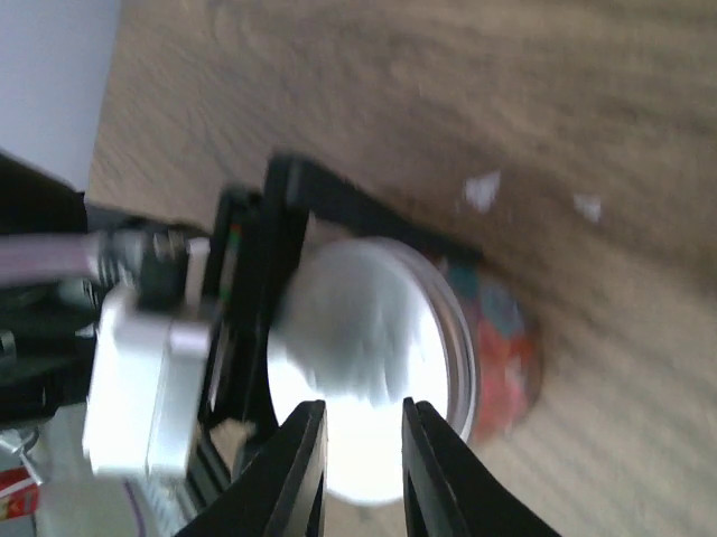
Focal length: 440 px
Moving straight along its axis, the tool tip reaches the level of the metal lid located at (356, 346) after 4 cm.
